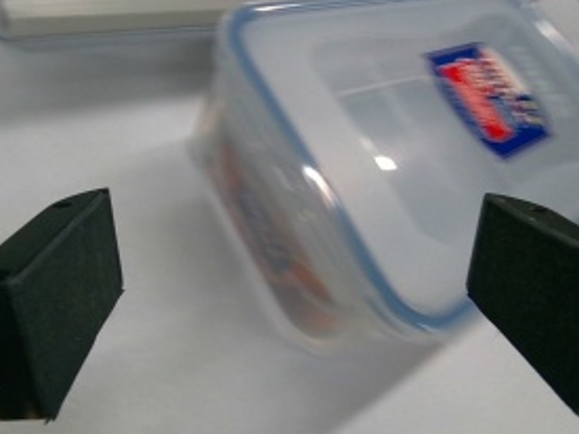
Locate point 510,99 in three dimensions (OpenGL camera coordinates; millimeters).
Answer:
(89, 47, -190)

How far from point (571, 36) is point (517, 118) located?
12.34 inches

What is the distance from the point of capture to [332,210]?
0.129m

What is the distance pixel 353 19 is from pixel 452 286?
0.330ft

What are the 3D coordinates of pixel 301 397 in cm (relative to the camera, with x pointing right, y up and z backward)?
(0.4, -6.9, -17.1)

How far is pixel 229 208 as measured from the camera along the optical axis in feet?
0.607

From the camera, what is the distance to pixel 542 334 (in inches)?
3.22

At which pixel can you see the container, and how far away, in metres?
[408, 177], 0.146 metres

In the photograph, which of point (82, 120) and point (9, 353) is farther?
point (82, 120)

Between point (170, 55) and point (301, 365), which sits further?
point (170, 55)

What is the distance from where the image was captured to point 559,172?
0.601 ft

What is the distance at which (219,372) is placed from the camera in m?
0.162

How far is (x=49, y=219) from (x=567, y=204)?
177 mm

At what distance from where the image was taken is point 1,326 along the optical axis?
0.063 metres

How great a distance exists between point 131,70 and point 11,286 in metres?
0.166

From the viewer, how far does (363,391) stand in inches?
7.25

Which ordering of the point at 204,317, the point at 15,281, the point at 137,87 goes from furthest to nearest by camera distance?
the point at 137,87 → the point at 204,317 → the point at 15,281

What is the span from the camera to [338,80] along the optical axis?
0.152 meters
